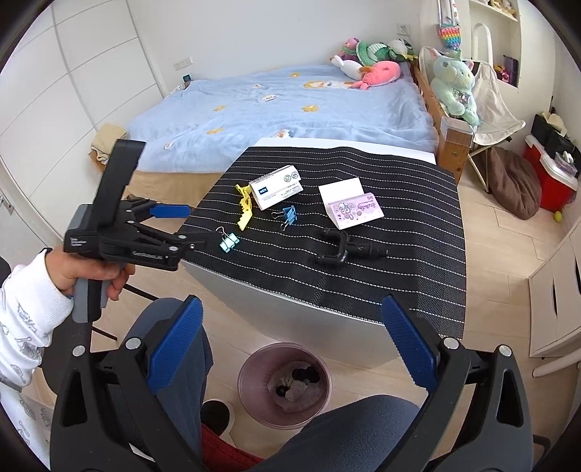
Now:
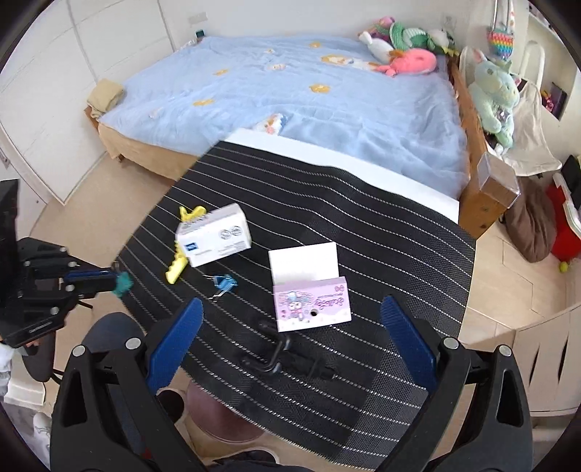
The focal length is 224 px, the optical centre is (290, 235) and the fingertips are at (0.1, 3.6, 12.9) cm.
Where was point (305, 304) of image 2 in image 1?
[352, 209]
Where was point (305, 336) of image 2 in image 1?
[356, 236]
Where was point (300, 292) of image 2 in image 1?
[346, 202]
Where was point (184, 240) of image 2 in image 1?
[258, 186]
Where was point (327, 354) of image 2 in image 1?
[376, 243]
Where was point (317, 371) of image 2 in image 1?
[375, 249]
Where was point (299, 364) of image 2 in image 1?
[360, 248]
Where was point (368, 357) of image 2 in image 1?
[406, 239]
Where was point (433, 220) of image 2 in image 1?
[419, 164]
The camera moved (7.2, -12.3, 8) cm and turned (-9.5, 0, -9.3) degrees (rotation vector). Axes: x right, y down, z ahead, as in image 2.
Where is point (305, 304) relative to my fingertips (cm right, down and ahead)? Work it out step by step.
Match in image 1: (352, 209)
Lens distortion: small
With the camera's turn undone = (352, 209) rotated by (9.5, 0, 9.3) degrees = (360, 181)
Disparity in y = 181 - 304 = -123 px
Pixels from centre = 181 - 235 = -54 px
Depth = (focal length * move down - pixels from centre * move ahead) / disparity = (224 * (-12.3) - (-54) * 8) / (-123) = (-2755.2 - (-432)) / (-123) = -2323.2 / (-123) = 18.9 cm
Right of the camera ~ 1.3 cm
Down from the camera ~ 6.0 cm
Offset = (right, down, depth) - fingertips = (1.3, 6.0, 18.9) - (0.1, 3.6, 12.9) = (1.2, 2.4, 6.0) cm
Between the fingers? no
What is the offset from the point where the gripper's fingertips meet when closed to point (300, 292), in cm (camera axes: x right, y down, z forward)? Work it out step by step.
Match in image 1: (346, 202)
Lens distortion: small
With the camera's turn undone = (346, 202) rotated by (9.5, 0, 9.3) degrees = (356, 173)
Disparity in y = 173 - 292 = -119 px
Pixels from centre = 173 - 235 = -62 px
Depth = (focal length * move down - pixels from centre * move ahead) / disparity = (224 * (-12.3) - (-62) * 8) / (-119) = (-2755.2 - (-496)) / (-119) = -2259.2 / (-119) = 19.0 cm
Right of the camera = (x - centre x) * depth / focal length = (300 - 290) * 19.0 / 224 = 0.8 cm
Down from the camera = (y - centre y) * depth / focal length = (292 - 235) * 19.0 / 224 = 4.8 cm
Offset = (right, down, depth) - fingertips = (0.8, 4.8, 19.0) - (0.1, 3.6, 12.9) = (0.7, 1.2, 6.1) cm
Between the fingers? no
